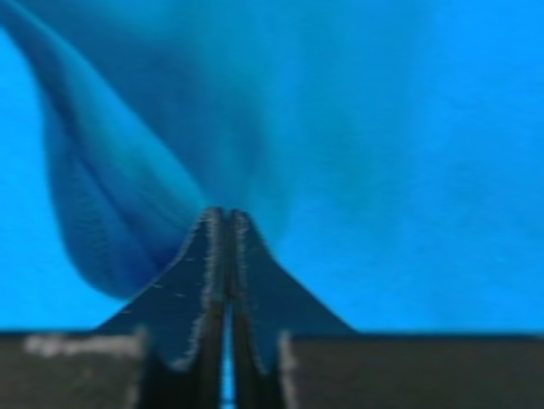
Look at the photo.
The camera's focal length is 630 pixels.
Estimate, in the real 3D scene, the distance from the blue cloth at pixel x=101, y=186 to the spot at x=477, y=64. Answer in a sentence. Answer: I'd say 11.2 cm.
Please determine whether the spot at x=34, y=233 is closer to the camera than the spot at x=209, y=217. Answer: no
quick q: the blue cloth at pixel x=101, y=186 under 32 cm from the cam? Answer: yes
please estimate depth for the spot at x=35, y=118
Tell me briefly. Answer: 17.1 cm, roughly.
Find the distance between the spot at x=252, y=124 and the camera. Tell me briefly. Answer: Somewhere near 18.3 cm.
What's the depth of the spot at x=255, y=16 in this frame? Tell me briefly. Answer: Maybe 17.3 cm.
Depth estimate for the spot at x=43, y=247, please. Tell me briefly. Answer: 18.4 cm or so.
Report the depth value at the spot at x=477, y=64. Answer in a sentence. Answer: The spot at x=477, y=64 sits about 17.5 cm away.
